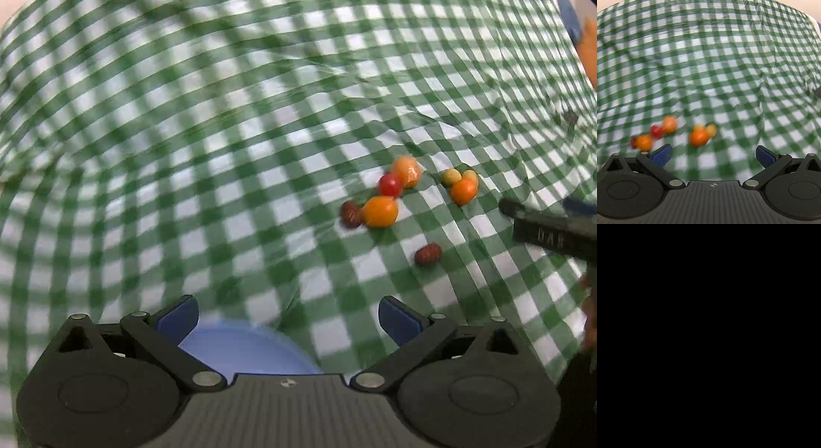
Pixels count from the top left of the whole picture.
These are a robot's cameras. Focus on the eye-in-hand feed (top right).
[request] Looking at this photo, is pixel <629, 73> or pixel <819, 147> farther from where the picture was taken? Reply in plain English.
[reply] I'd go with pixel <629, 73>.
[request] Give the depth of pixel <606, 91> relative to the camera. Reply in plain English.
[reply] That's 392 mm.
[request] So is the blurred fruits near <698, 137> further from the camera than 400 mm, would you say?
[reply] no
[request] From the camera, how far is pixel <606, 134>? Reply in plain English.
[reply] I'd say 283 mm.
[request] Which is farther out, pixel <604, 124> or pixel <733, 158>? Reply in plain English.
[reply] I'd go with pixel <604, 124>.
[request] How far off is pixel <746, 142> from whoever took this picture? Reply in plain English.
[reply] Roughly 255 mm from the viewpoint.
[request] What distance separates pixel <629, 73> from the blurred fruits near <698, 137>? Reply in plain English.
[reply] Just about 387 mm.
